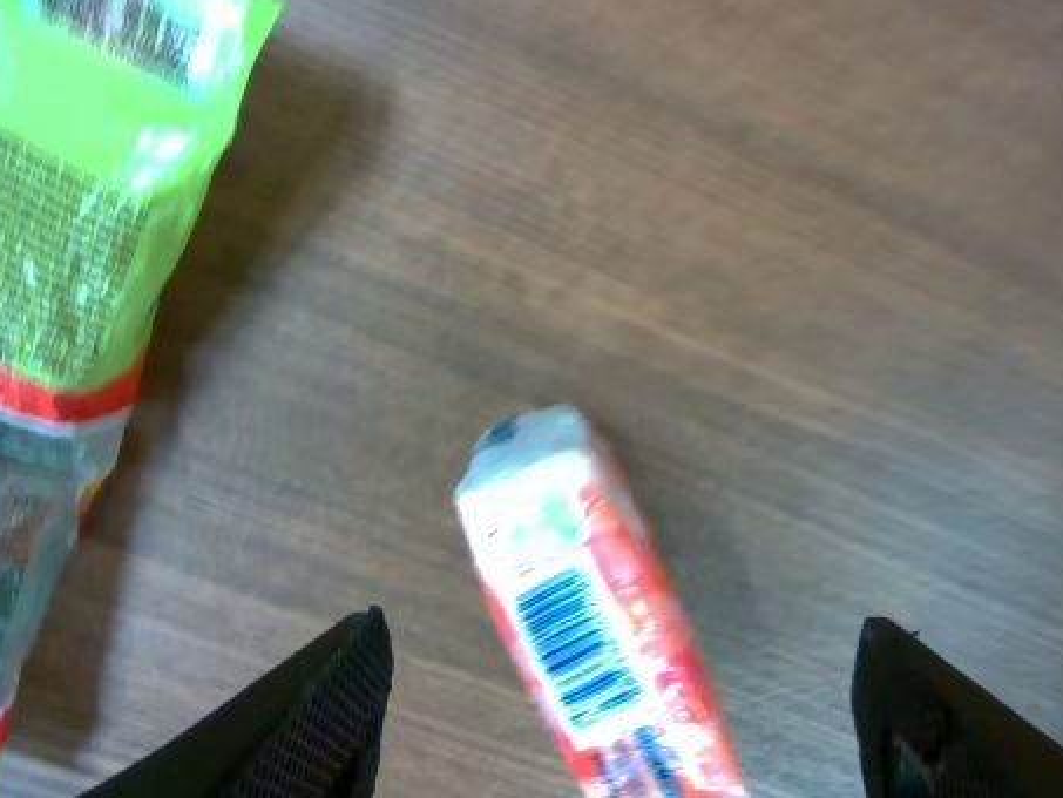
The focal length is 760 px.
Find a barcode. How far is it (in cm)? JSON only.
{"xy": [590, 677], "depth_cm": 12.2}
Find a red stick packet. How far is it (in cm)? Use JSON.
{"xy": [585, 606], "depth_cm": 12.1}
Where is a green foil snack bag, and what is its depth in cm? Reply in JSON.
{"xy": [69, 57], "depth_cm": 13.5}
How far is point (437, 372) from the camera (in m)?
0.170
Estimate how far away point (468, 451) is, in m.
0.172
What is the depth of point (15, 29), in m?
0.136
